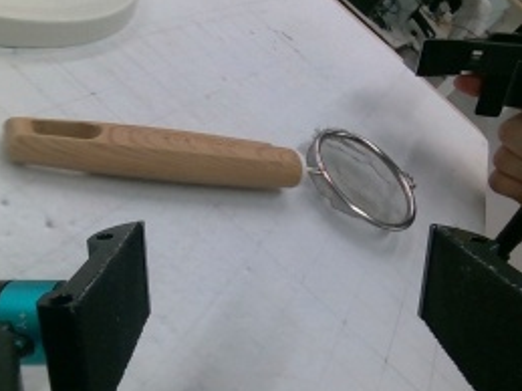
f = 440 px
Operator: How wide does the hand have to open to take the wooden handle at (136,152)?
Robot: 1.8 centimetres
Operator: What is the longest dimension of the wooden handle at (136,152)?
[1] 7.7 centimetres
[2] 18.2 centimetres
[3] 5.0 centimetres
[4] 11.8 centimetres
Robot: 4
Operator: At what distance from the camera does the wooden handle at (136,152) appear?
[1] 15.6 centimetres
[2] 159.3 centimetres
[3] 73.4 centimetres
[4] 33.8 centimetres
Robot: 1
